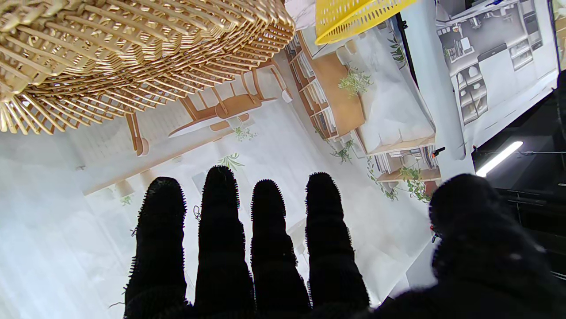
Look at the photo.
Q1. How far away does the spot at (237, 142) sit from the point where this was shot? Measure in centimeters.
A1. 74.9 centimeters

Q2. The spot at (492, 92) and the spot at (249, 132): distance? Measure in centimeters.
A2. 251.1 centimeters

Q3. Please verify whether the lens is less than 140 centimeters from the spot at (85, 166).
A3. yes

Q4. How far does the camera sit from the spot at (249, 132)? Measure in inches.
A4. 30.8 inches

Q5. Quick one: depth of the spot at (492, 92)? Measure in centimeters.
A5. 215.2 centimeters

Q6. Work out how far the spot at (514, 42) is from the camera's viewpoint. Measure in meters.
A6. 2.341 meters

